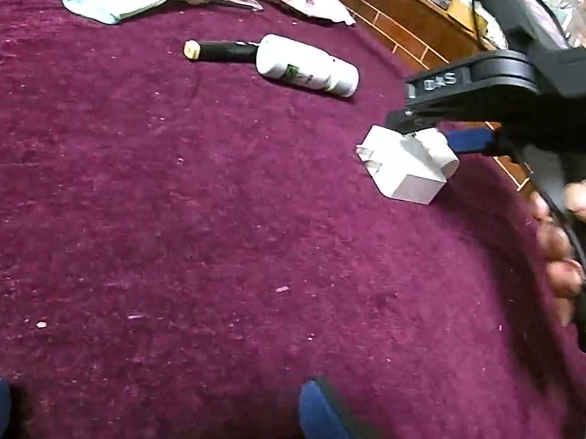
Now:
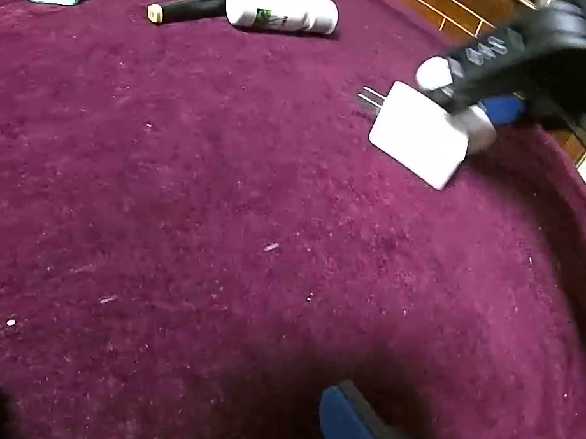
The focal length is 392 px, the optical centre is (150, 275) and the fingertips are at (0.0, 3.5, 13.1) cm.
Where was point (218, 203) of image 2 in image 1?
[240, 243]
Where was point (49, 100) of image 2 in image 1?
[87, 115]
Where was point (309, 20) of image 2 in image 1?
[332, 81]
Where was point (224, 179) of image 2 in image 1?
[246, 221]
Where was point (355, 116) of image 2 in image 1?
[362, 178]
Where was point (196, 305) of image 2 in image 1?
[215, 331]
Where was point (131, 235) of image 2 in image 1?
[161, 259]
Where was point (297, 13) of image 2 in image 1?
[322, 73]
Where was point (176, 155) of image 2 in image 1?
[205, 192]
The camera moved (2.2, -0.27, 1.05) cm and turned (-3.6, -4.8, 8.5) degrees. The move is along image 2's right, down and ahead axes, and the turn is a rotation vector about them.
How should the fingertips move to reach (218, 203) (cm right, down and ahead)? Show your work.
Same point in image 1: (240, 243)
Lens distortion: small
Corrected for the turn = (240, 243) rotated by (3.6, 4.8, -8.5) degrees = (268, 201)
Disparity in x = 268 - 218 = 50 px
Pixels from centre = 268 - 150 = 118 px
Depth = (focal length × move right - pixels from centre × move ahead) / disparity = (392 × 2.2 - 118 × 1.05) / 50 = (862.4 - 123.9) / 50 = 738.5 / 50 = 14.8 cm
Right of the camera = (x - centre x) × depth / focal length = (218 - 150) × 14.8 / 392 = 2.6 cm
Down from the camera = (y - centre y) × depth / focal length = (203 - 275) × 14.8 / 392 = -2.7 cm
Offset = (right, down, depth) - fingertips = (2.6, -2.7, 14.8) - (0.0, 3.5, 13.1) = (2.6, -6.2, 1.7) cm
Between the fingers? no
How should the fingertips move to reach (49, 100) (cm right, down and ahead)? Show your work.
Same point in image 1: (87, 115)
Lens distortion: too large to triangulate
Depth by eye ≈ 18.4 cm
Right of the camera ≈ -5.3 cm
Down from the camera ≈ -9.1 cm
Offset = (right, down, depth) - fingertips = (-5.3, -9.1, 18.4) - (0.0, 3.5, 13.1) = (-5.3, -12.6, 5.3) cm
Between the fingers? no
